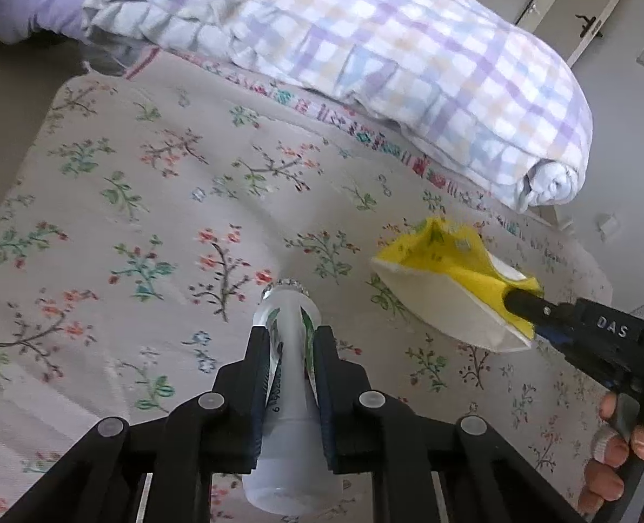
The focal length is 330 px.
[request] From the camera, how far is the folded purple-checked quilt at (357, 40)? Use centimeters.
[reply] around 27.1 cm
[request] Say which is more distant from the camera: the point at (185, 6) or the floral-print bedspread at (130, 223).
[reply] the point at (185, 6)
